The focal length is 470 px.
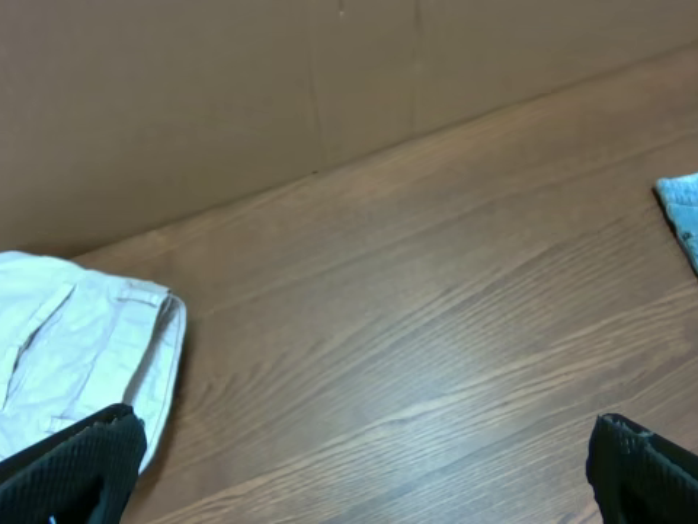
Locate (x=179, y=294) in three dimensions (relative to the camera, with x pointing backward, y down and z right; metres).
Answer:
(-0.644, 0.044, -0.227)

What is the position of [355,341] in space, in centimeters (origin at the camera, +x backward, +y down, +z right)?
(-59.3, 9.9, 0.9)

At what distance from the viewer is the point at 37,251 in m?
0.66

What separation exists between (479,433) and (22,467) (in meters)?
0.53

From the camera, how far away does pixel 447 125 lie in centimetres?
75.9

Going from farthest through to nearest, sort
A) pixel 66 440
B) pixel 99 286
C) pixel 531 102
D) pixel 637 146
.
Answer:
pixel 531 102 > pixel 637 146 > pixel 99 286 > pixel 66 440

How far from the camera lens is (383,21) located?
563 mm

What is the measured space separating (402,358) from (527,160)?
37.2 cm

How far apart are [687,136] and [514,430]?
55.8cm

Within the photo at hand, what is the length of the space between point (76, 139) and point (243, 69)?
8.16 inches

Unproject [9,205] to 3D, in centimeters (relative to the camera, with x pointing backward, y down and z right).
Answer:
(-59.1, -6.9, -41.6)

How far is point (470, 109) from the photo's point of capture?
74.7cm

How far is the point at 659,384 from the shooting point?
53.8 cm

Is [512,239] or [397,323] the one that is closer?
[397,323]

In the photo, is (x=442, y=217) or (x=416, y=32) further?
(x=442, y=217)

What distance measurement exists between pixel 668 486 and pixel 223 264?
0.64m

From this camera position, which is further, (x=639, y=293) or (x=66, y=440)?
(x=639, y=293)

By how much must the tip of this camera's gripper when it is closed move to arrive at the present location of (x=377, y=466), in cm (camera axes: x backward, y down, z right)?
(-42.4, 19.2, 2.9)

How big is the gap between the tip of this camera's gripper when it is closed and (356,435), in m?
0.47

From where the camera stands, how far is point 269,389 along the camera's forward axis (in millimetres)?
571

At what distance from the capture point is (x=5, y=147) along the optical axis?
0.53 m

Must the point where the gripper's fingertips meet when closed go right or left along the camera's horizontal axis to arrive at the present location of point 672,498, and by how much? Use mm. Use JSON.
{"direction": "right", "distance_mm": 46}

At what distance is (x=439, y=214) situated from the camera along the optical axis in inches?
26.72

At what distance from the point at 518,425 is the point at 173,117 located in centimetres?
54.0

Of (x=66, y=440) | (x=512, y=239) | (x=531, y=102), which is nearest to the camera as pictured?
(x=66, y=440)

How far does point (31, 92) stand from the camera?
49.0 cm

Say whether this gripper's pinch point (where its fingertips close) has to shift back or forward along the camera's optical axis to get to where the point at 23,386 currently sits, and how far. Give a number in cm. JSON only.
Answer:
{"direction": "forward", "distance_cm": 35.1}
